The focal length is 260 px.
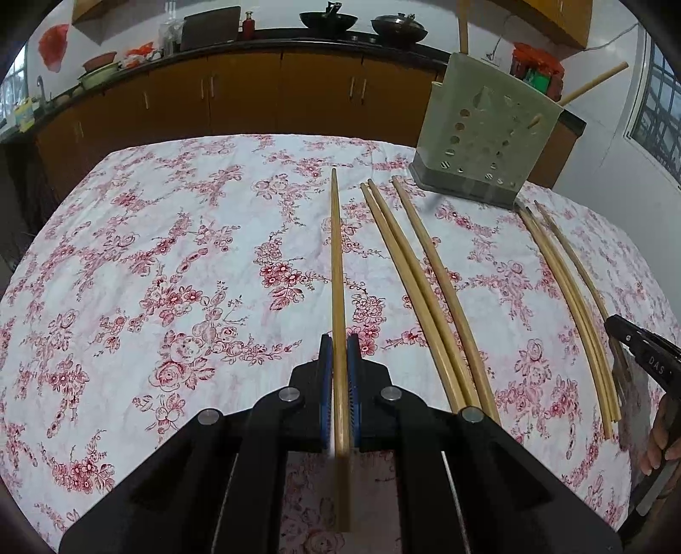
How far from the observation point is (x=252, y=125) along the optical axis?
1.168 m

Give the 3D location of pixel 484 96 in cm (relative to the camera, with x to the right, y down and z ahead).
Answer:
(12.7, -15.8, 16.3)

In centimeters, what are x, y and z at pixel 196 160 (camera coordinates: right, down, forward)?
(-16.1, -13.1, 24.3)

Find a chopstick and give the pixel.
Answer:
(337,272)

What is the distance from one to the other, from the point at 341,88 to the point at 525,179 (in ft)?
3.827

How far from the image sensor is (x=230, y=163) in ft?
0.792

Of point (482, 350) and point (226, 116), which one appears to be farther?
point (226, 116)

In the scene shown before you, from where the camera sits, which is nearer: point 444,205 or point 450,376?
point 450,376

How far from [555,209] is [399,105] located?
3.659 ft

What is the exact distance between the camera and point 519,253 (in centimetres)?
20.8

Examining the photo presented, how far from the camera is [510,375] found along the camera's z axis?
129mm

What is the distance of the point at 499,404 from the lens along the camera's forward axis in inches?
4.64

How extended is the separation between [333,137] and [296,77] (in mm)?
1050

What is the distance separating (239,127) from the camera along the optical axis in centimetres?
116.6

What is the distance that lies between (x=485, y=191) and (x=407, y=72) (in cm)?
117.1

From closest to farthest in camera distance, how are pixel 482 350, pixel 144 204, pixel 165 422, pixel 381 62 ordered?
pixel 165 422 → pixel 482 350 → pixel 144 204 → pixel 381 62

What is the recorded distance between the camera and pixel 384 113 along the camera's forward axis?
1155 mm

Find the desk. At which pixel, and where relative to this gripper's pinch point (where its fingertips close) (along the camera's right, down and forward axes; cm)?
(127,255), offset (-15.9, -5.0, 1.9)

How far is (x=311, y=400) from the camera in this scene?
80 millimetres

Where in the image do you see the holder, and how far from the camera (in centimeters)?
(485, 140), 20.0 centimeters
